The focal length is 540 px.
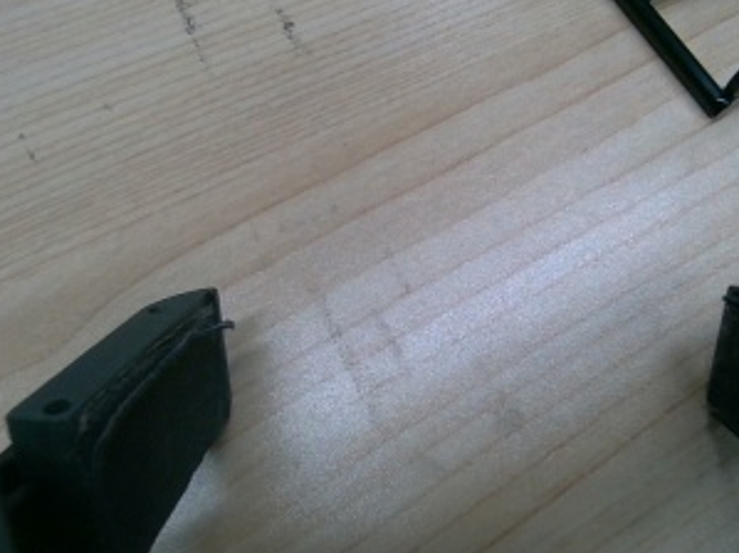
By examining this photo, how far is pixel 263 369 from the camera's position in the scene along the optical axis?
10.5 cm

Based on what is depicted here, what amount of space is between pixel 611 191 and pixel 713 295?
0.096 ft

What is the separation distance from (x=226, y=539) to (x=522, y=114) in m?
0.105

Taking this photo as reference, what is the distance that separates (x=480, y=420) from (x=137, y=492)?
0.191 ft

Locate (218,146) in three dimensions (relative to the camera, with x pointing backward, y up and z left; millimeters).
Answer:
(-122, 29, 33)

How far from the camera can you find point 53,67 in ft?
0.434

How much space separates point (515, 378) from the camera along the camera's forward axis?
0.100 metres

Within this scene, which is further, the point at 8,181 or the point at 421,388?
the point at 8,181

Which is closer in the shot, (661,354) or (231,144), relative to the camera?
(661,354)

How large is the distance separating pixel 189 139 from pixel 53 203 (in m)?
0.032

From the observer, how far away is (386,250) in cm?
11.1

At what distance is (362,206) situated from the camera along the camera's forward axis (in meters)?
0.115

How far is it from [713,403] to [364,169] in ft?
0.272

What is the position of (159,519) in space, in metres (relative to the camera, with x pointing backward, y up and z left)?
(-0.072, -0.032, 0.027)

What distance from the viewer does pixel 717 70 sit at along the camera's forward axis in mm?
117

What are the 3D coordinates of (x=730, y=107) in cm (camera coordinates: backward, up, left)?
(-11.4, 3.8, -8.2)

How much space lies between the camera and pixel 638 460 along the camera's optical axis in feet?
0.305

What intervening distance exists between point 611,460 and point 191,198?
0.099 meters

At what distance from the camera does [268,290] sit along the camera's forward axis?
0.110 m

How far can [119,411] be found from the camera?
63 millimetres
